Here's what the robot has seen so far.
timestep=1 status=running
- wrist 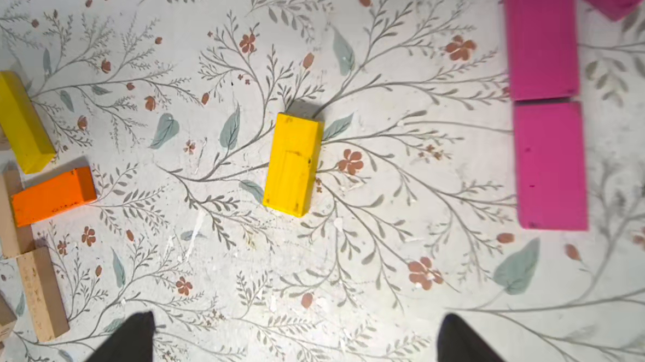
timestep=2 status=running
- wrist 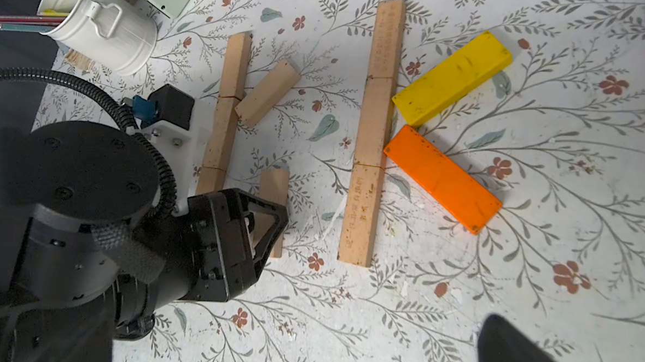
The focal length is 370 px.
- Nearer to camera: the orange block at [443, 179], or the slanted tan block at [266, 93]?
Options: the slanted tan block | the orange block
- the orange block
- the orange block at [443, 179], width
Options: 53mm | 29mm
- 29mm
